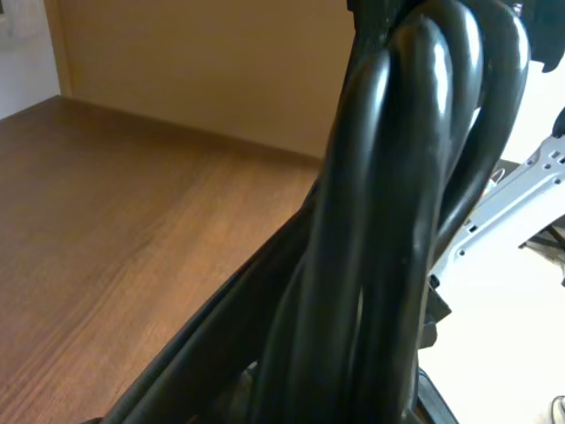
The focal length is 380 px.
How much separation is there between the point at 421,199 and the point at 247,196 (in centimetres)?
68.6

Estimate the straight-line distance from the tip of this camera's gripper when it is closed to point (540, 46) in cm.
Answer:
15.7

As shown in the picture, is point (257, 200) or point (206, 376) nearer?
point (206, 376)

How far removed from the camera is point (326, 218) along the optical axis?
0.067 m

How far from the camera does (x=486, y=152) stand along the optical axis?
0.078 meters

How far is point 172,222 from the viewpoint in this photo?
646 millimetres

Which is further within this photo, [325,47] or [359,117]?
[325,47]

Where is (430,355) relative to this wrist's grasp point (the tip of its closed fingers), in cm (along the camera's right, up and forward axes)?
(59.6, -55.1, 141.4)

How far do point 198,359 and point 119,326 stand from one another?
448 mm

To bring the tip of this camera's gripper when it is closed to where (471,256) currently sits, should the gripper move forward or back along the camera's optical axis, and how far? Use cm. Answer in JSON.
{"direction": "forward", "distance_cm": 25.9}

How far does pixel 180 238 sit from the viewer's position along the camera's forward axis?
2.023 feet

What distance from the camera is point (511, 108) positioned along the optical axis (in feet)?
0.256

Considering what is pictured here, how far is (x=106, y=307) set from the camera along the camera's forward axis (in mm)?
490

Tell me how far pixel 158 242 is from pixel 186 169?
0.226 meters

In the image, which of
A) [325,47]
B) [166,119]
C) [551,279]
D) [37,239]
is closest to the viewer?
[37,239]

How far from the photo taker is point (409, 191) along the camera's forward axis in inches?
2.59

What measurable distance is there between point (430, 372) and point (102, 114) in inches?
55.37

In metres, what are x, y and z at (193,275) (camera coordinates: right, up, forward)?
(-0.125, -0.090, 0.558)

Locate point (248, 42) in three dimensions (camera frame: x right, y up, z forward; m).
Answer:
(-0.070, 0.358, 0.818)

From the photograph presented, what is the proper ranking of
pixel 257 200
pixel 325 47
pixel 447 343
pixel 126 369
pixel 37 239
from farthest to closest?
pixel 447 343 > pixel 325 47 > pixel 257 200 > pixel 37 239 > pixel 126 369

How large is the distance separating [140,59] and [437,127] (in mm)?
954

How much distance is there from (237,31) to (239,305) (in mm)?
840

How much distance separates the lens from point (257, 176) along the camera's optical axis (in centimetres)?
81.1

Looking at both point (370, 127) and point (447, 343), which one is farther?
point (447, 343)

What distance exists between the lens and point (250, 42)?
2.683 ft

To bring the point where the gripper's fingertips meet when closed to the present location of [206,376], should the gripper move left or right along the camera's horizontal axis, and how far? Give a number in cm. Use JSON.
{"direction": "left", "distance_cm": 2.2}

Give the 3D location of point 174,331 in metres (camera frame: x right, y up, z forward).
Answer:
(-0.130, -0.145, 0.476)
